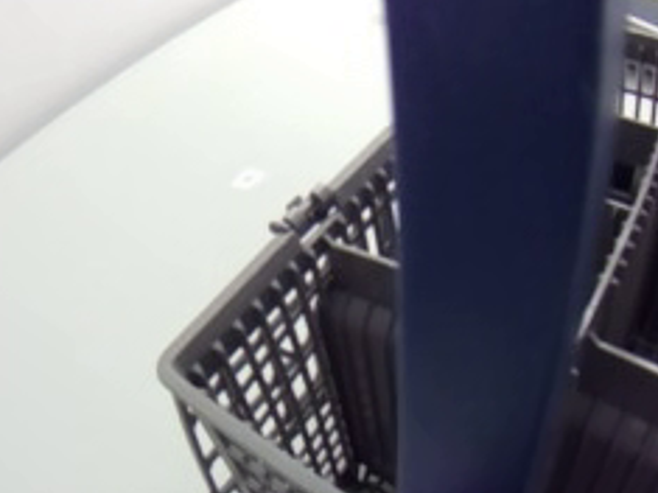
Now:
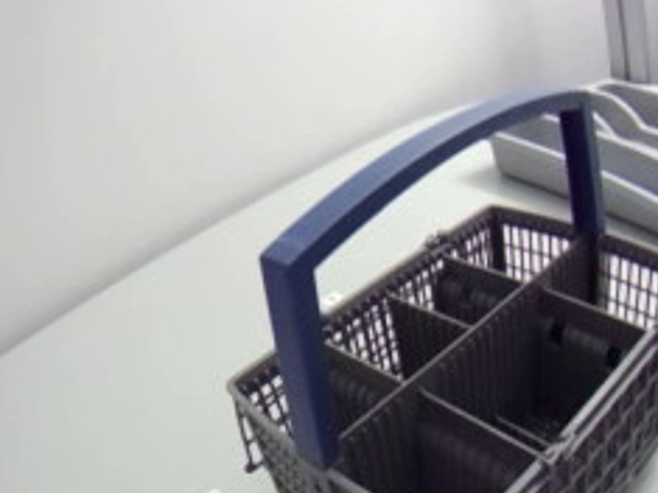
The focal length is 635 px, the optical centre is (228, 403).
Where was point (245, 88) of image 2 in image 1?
out of view
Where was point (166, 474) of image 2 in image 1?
[59, 489]
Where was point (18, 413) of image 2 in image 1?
out of view
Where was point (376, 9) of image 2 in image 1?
out of view
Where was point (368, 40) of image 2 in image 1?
out of view
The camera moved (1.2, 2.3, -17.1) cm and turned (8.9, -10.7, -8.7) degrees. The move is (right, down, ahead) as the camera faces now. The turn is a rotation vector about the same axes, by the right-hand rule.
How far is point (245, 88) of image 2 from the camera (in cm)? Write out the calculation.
Match in image 1: out of view, so can't triangulate
Depth ~ 72.5 cm
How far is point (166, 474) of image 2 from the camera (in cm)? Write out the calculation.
Match in image 1: (59, 489)
Lens distortion: small
Corrected for the turn = (59, 489) rotated by (-8.9, 10.7, 8.7) degrees = (160, 570)
Shift in y = 570 - 474 = 96 px
Pixels from centre = 570 - 403 = 167 px
Depth = (focal length * move down - pixels from centre * move ahead) / shift = (635 * 2.3 - 167 * (-17.1)) / 96 = (1460.5 - (-2855.7)) / 96 = 4316.2 / 96 = 45.0 cm
